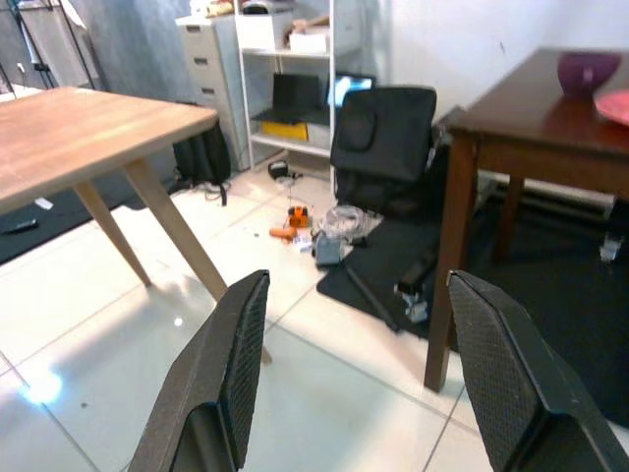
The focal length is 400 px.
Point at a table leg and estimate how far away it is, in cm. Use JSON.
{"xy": [462, 169], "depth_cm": 61.6}
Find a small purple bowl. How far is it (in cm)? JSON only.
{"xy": [582, 71], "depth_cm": 63.3}
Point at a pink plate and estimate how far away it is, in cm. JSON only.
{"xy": [612, 105], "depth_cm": 56.1}
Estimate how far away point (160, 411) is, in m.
0.070
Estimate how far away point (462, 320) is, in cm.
10.0
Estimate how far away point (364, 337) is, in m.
1.054
